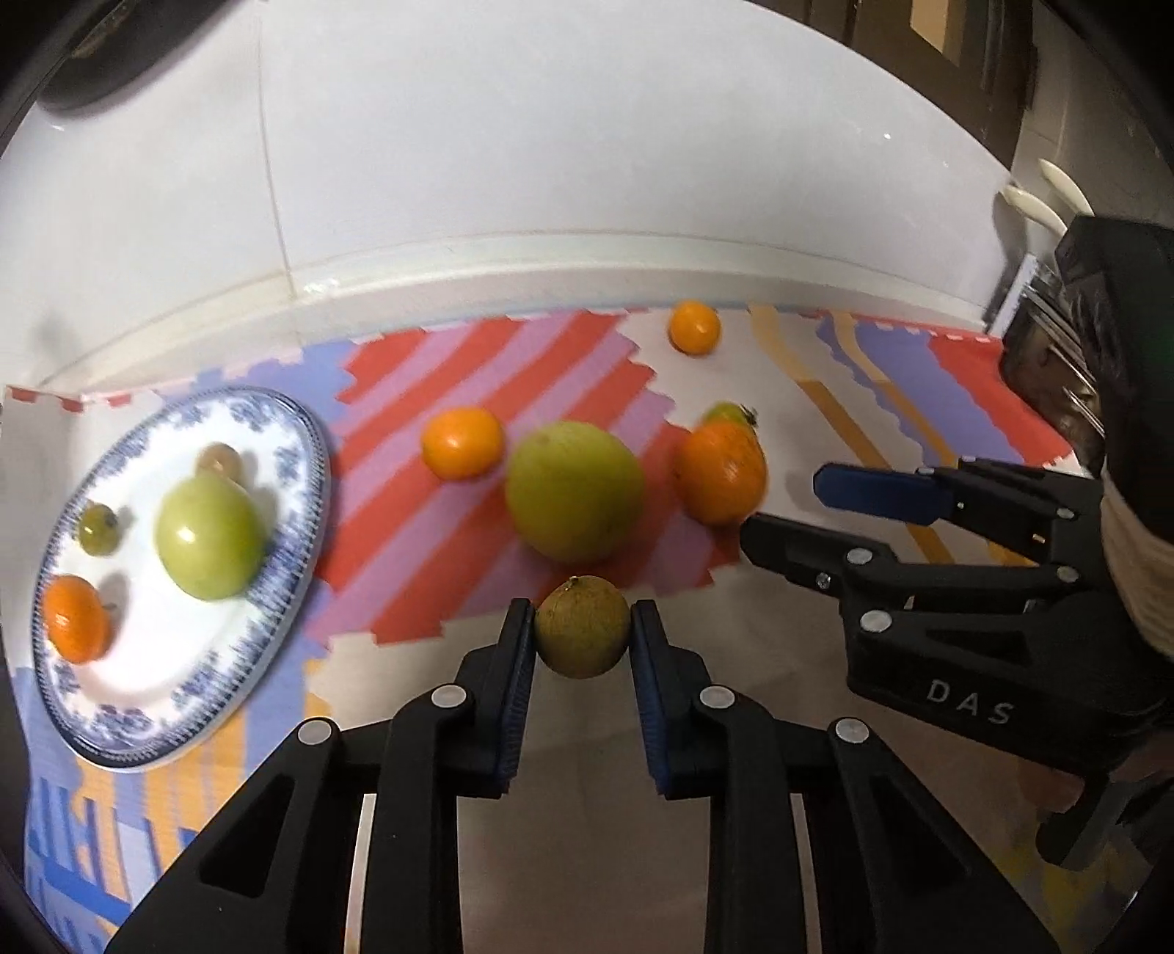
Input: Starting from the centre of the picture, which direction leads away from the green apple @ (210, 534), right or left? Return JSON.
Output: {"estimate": "right"}
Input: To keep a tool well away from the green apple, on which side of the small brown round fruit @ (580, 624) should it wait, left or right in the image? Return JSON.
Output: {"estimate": "right"}
